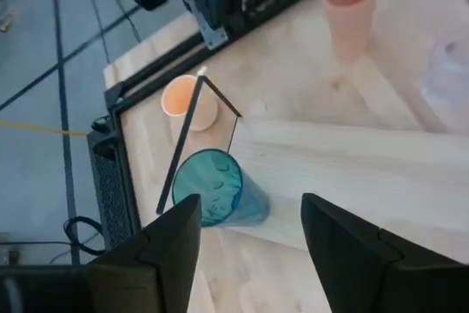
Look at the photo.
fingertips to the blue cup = 8.8 inches
